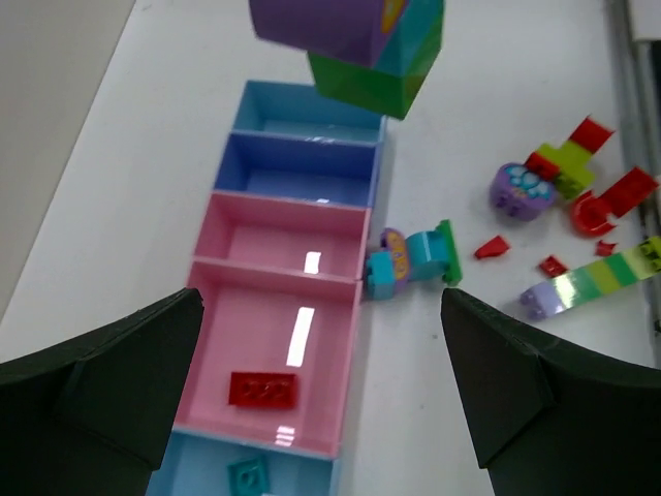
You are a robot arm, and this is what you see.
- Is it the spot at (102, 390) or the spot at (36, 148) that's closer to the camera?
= spot at (102, 390)
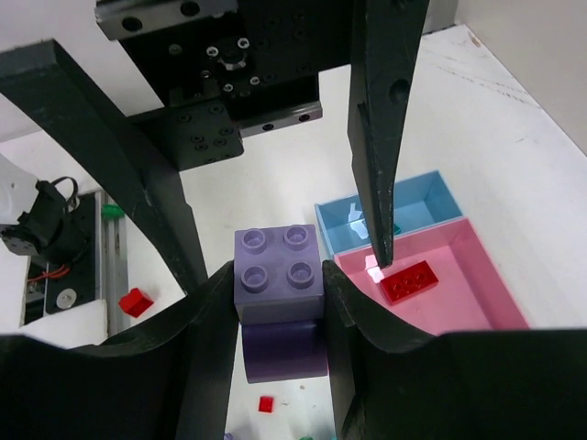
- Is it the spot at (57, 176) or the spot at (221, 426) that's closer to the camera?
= spot at (221, 426)
